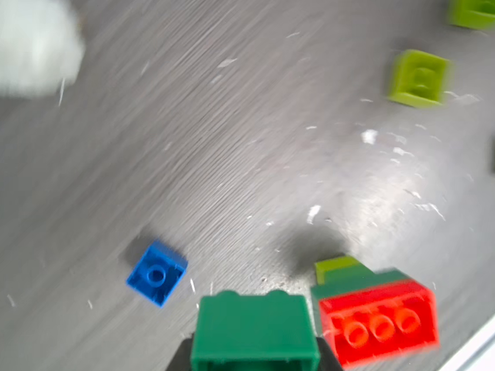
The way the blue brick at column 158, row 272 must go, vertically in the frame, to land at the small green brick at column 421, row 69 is up.
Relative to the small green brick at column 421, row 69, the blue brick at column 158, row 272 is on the left in the image.
